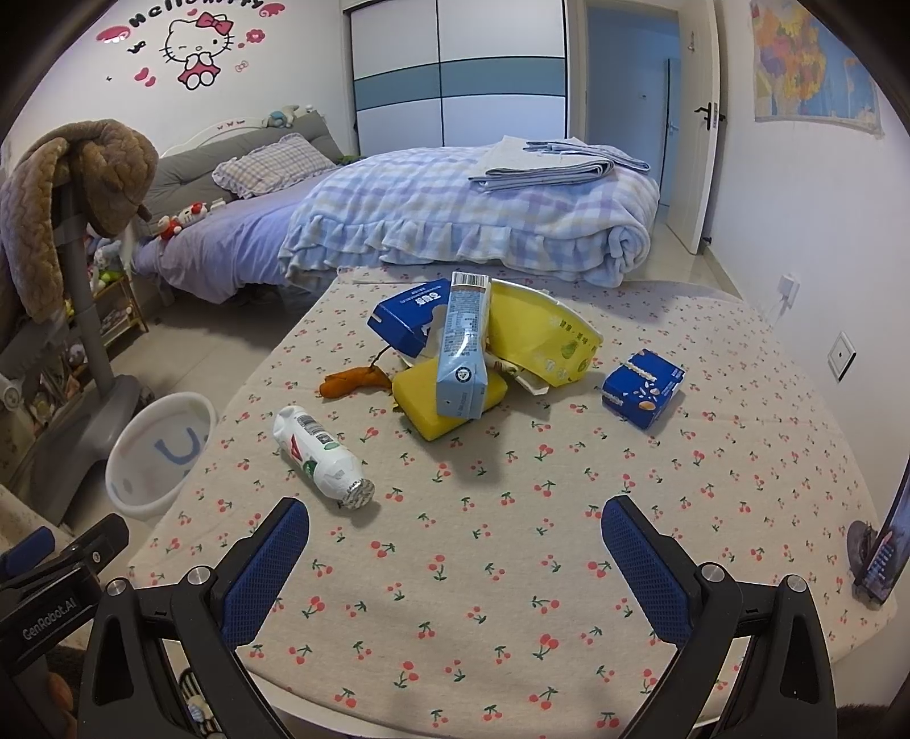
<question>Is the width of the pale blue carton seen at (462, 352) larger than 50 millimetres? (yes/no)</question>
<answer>No</answer>
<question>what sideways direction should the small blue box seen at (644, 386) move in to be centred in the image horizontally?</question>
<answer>left</answer>
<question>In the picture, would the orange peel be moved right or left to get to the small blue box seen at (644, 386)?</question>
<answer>right</answer>
